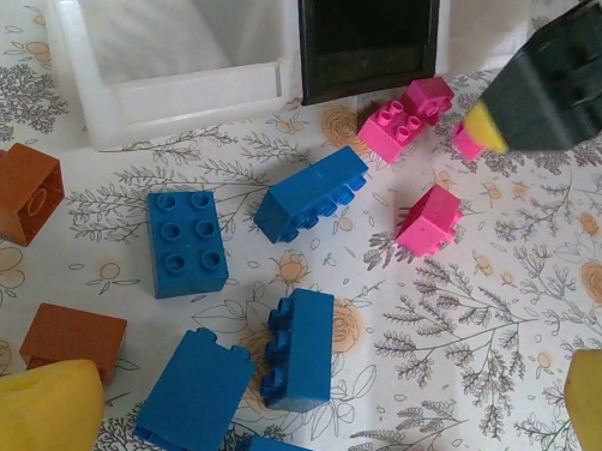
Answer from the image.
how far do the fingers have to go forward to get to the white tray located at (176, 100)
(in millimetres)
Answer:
166 millimetres
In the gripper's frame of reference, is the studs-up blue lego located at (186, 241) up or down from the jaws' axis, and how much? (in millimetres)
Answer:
38 millimetres down
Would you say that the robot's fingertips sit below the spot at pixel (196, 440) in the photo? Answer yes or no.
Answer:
no
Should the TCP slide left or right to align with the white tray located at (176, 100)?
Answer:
left
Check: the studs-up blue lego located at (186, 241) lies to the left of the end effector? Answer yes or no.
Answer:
yes
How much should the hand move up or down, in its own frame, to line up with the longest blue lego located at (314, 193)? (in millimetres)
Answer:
29 millimetres down
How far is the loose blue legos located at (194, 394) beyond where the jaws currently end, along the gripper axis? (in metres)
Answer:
0.058 metres
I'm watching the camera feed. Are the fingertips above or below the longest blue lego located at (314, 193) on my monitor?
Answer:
below
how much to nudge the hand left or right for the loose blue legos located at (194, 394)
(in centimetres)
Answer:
5.1 centimetres left
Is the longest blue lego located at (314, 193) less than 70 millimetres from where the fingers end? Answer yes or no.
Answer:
no
